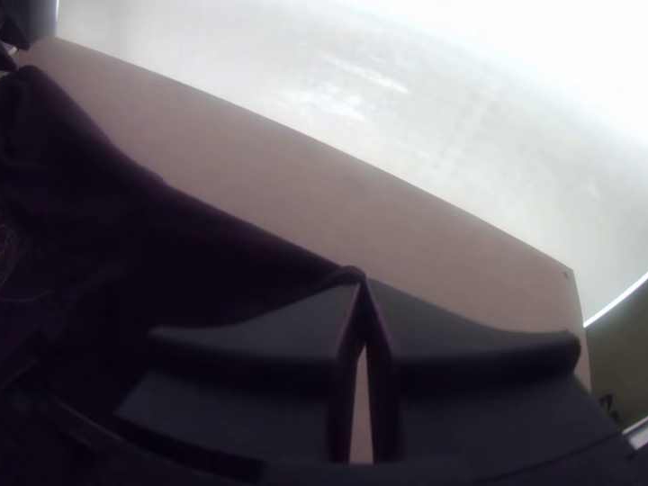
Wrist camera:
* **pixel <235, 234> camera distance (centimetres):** 23
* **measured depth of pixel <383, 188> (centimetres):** 31
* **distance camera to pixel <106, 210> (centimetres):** 21
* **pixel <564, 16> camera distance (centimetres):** 20
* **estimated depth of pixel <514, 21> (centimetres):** 24
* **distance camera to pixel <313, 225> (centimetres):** 26
